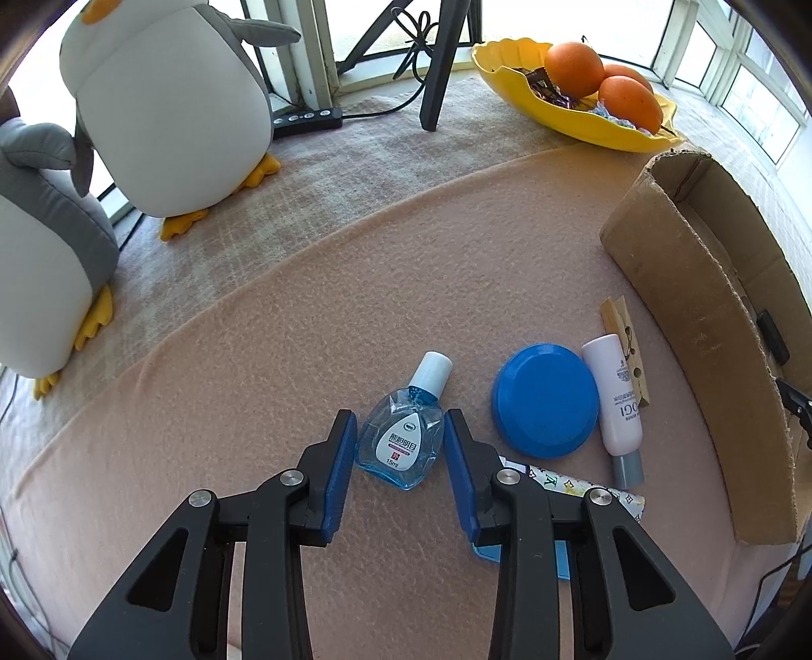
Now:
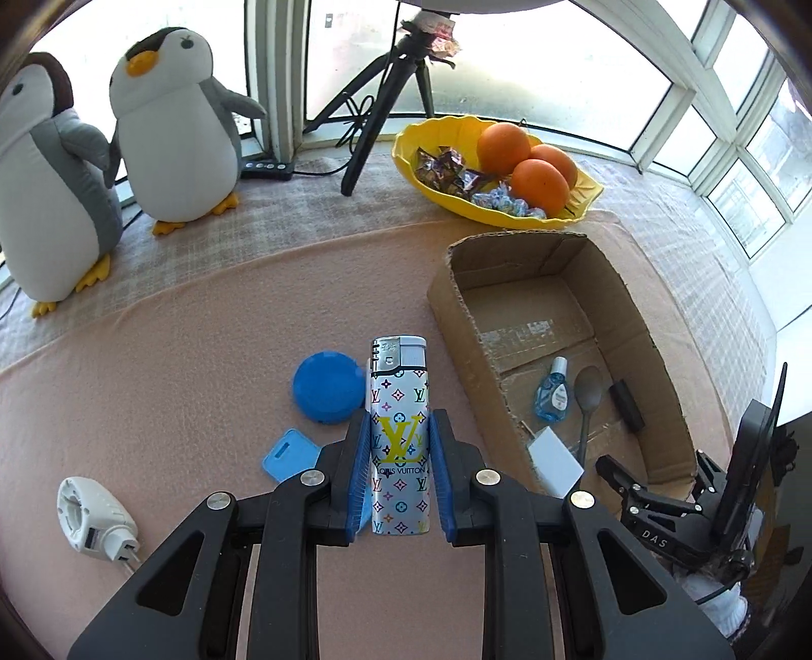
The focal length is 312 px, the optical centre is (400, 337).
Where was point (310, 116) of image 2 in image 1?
[338, 56]
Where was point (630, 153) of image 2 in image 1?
[652, 69]
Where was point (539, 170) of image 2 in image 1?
[631, 87]
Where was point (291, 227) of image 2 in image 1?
[376, 176]
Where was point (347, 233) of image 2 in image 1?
[461, 173]
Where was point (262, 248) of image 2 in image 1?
[344, 212]
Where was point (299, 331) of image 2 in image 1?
[463, 323]
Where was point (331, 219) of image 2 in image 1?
[428, 159]
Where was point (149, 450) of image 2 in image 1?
hidden
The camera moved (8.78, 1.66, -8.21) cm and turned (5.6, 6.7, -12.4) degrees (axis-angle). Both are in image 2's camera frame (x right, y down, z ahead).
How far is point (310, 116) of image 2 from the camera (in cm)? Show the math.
Same point in image 1: (338, 56)
Lens distortion: too large to triangulate
Depth ~ 31.9 cm
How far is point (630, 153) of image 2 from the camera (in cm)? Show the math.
Same point in image 1: (652, 69)
Lens distortion: too large to triangulate
Depth ~ 57.9 cm
